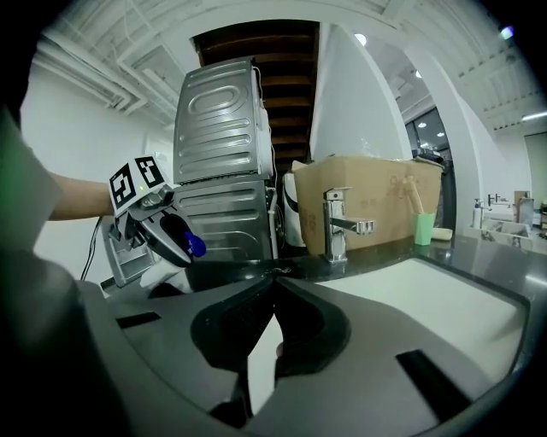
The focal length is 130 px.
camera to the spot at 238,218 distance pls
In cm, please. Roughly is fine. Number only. 60
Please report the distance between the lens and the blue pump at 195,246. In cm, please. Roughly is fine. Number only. 20
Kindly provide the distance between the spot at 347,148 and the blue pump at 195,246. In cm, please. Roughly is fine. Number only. 134
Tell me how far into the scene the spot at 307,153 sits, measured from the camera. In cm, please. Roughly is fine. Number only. 209
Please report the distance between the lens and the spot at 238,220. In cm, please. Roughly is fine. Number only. 60
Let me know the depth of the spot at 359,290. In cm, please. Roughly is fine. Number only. 20
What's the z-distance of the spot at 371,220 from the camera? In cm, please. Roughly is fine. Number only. 18
